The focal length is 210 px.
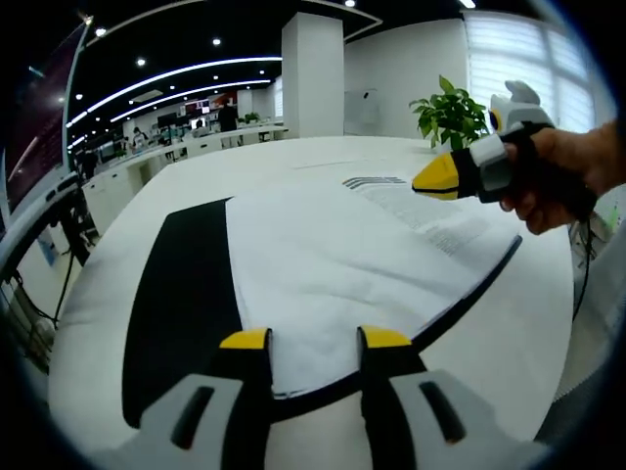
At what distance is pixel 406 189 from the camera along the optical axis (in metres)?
0.311

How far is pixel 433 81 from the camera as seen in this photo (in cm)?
176.1

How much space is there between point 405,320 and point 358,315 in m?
0.033

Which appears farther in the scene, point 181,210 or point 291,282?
point 181,210

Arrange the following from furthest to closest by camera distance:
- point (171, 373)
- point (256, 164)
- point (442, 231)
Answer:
point (256, 164), point (442, 231), point (171, 373)

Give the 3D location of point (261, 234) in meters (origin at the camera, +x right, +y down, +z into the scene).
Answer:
(-0.058, -0.001, 0.218)

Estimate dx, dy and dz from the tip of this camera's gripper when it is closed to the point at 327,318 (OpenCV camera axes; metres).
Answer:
(0.004, -0.003, 0.013)

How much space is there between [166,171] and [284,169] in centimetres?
52.7

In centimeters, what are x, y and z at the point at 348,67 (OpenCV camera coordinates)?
(63.1, -317.7, 290.7)

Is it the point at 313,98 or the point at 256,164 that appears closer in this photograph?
the point at 256,164

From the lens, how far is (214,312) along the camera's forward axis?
0.439 feet

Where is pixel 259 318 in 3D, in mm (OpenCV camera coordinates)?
(-38, 58, 130)

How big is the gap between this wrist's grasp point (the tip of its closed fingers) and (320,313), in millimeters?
17

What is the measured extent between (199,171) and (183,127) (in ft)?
16.482

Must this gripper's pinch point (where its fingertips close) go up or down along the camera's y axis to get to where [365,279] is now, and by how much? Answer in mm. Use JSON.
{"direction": "up", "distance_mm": 24}

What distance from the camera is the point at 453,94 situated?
549 millimetres

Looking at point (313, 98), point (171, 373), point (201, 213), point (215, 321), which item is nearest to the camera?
point (171, 373)

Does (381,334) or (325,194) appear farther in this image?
(325,194)

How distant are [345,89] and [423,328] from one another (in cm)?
417.5

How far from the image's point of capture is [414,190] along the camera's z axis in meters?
0.179

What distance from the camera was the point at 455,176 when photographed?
14.1 cm

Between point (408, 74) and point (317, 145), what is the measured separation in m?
2.624

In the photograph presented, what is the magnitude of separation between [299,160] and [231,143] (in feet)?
14.120

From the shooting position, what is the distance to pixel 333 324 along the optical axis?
0.124 m

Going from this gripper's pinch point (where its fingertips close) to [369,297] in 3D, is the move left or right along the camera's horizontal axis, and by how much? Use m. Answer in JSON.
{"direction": "right", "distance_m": 0.035}

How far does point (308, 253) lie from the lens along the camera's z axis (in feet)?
0.616

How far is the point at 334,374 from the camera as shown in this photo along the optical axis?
0.313 ft
